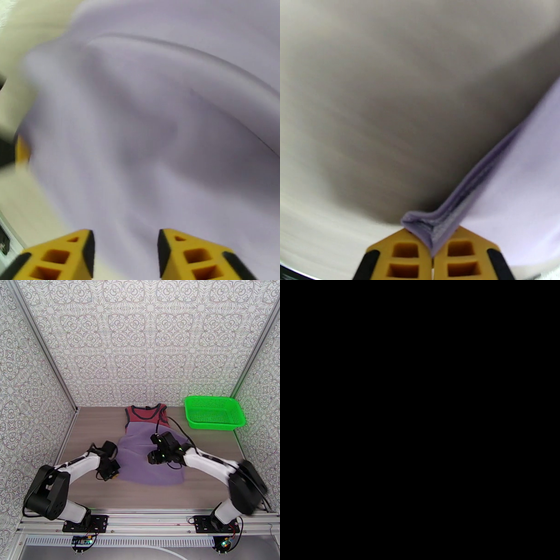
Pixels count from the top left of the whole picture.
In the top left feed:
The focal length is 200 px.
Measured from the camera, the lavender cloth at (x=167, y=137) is 7 inches away.
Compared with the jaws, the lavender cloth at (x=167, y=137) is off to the right.
